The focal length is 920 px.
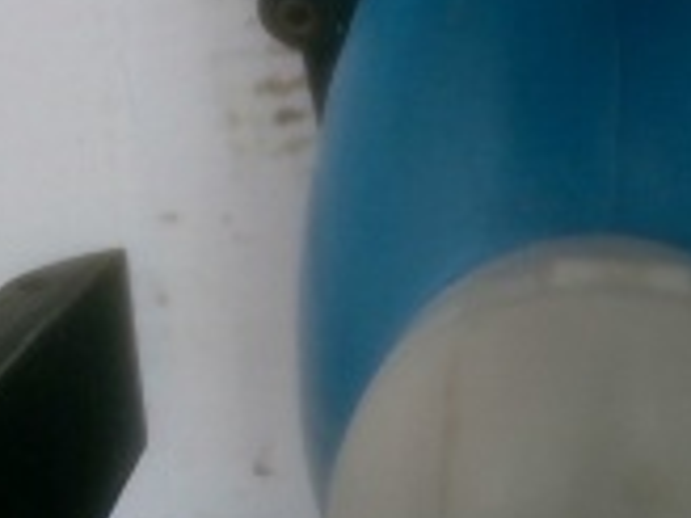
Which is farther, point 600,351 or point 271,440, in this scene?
point 271,440

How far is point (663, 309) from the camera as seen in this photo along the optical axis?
0.045m

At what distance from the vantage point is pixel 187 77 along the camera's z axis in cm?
34.1

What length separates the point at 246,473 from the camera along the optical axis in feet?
1.176

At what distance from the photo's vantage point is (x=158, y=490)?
369 millimetres

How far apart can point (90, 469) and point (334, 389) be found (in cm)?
6.3

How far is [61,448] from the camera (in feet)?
0.356

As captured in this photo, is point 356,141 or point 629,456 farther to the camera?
point 356,141

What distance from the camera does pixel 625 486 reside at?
0.139 ft

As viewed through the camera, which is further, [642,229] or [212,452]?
[212,452]

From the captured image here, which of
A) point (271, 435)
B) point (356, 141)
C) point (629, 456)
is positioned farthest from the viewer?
point (271, 435)

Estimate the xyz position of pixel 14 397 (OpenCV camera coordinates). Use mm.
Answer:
(-35, 15, 98)

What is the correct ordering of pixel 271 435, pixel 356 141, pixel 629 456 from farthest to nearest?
pixel 271 435, pixel 356 141, pixel 629 456

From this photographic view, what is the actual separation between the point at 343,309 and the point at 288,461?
11.79 inches

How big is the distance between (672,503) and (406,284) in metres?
0.023

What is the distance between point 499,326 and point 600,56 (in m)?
0.022

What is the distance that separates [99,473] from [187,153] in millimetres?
239

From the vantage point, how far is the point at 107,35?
1.136ft

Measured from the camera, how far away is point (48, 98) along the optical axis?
356 mm

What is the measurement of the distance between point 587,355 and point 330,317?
0.080 feet

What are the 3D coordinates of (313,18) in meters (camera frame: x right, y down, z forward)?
(-0.003, -0.024, 0.091)

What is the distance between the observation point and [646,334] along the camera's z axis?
0.146 ft

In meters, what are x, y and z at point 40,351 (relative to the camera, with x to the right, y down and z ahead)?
(-0.034, 0.010, 0.104)
